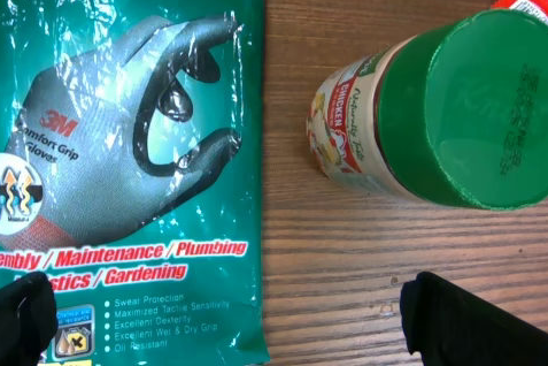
[request] Making a two-panel strip of the packet near <103, 42> and the green-lidded jar near <446, 117> arranged as they are in the photo, which panel goes on the left, the packet near <103, 42> or the green-lidded jar near <446, 117>?
[reply] the packet
[request] In the camera image, which way should you not move to go from the packet near <103, 42> toward the green-lidded jar near <446, 117>, right or left?
[reply] left
